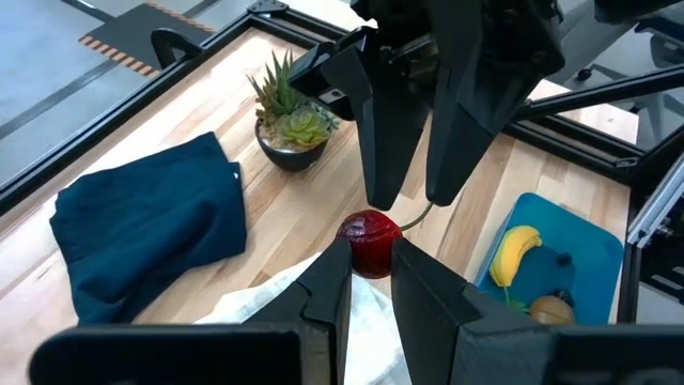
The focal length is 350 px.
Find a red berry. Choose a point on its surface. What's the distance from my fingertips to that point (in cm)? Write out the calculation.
Where the fingertips would meet: pixel (376, 256), depth ≈ 11.0 cm
Red berry: pixel (372, 237), depth ≈ 10.7 cm
Forward = object depth - fingertip depth = 10.7 - 11.0 = -0.3 cm
Right of the fingertips ≈ -0.1 cm
Down from the fingertips ≈ -0.6 cm
Distance = sqrt(forward^2 + right^2 + down^2) = sqrt((-0.3)^2 + (-0.1)^2 + (-0.6)^2) = 0.7 cm
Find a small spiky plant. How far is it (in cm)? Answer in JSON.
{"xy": [291, 118], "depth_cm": 45.7}
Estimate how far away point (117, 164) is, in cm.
48.9
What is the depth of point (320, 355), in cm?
4.3
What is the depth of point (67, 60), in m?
1.863
